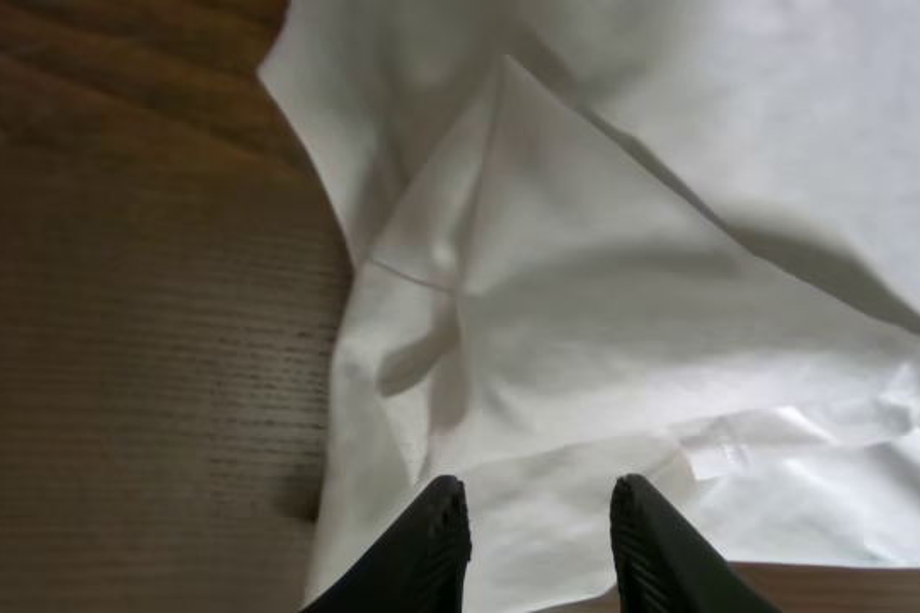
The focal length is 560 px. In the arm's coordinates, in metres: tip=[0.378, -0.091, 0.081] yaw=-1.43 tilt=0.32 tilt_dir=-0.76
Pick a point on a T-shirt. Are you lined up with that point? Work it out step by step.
T-shirt: pixel (571, 292)
Spot straight below the gripper: (473, 351)
Offset right in the picture ≈ 0.033 m
Offset up in the picture ≈ 0.017 m
Picture right, in the arm's axes = (cos(yaw), sin(yaw)) = (cos(-1.43), sin(-1.43)) = (0.140, -0.990)
Picture up, in the arm's axes = (-sin(yaw), cos(yaw)) = (0.990, 0.140)
Move = offset right · picture right + offset up · picture up = 0.033 · (0.140, -0.990) + 0.017 · (0.990, 0.140) = (0.021, -0.030) m
New position = tip + move = (0.378, -0.091) + (0.021, -0.030) = (0.399, -0.121) m
Distance to move = √(0.021² + (-0.030)²) = 0.037 m
Lined up (within 0.02 m)? 0.037 ≥ 0.02, so no
